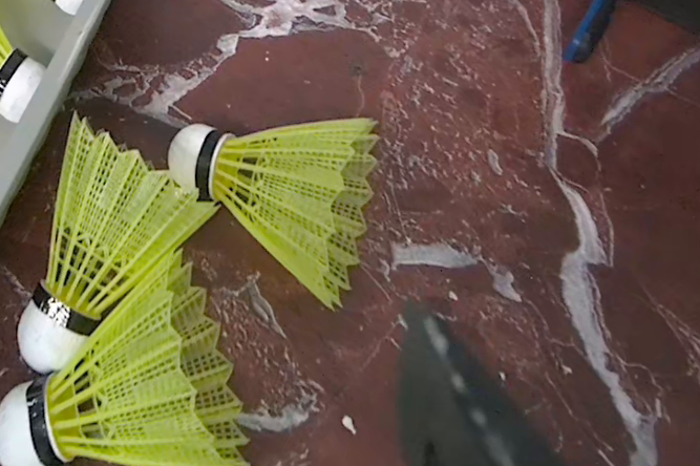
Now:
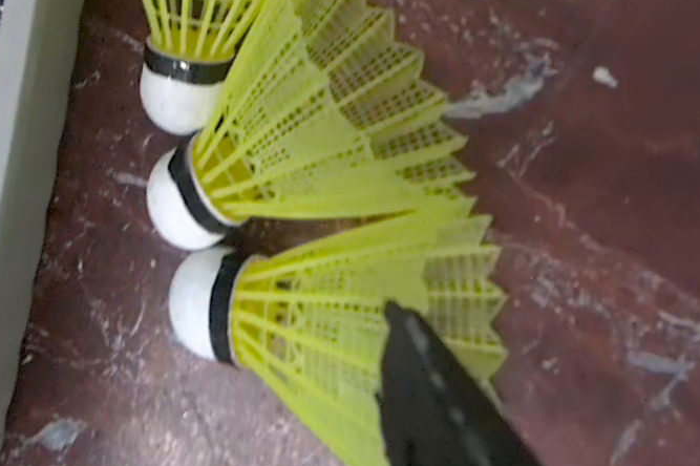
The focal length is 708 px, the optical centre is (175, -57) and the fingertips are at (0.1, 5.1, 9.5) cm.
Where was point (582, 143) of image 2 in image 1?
out of view
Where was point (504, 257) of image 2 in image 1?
out of view
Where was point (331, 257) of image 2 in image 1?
out of view
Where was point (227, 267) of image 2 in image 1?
out of view
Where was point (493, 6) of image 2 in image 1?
[288, 345]
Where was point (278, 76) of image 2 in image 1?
[144, 331]
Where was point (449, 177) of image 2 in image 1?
[234, 459]
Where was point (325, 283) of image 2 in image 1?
out of view
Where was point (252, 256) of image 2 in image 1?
out of view
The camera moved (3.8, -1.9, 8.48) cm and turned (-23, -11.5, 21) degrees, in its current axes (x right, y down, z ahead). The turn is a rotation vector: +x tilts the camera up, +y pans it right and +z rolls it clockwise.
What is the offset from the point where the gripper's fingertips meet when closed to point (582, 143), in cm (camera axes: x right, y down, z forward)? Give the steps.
Match in image 1: out of view, so can't triangulate
Estimated depth: about 18.0 cm
Right of the camera: about 10.4 cm
Down from the camera: about 4.7 cm
From the fingertips = (right, down, depth) - fingertips = (10.4, 4.7, 18.0) - (0.1, 5.1, 9.5) = (10.3, -0.4, 8.5) cm
Between the fingers? no
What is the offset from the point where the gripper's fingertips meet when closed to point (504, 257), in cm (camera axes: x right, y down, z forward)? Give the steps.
Match in image 1: out of view, so can't triangulate
Estimated depth: about 18.1 cm
Right of the camera: about 8.4 cm
Down from the camera: about 7.5 cm
From the fingertips = (right, down, depth) - fingertips = (8.4, 7.5, 18.1) - (0.1, 5.1, 9.5) = (8.3, 2.4, 8.6) cm
Between the fingers? no
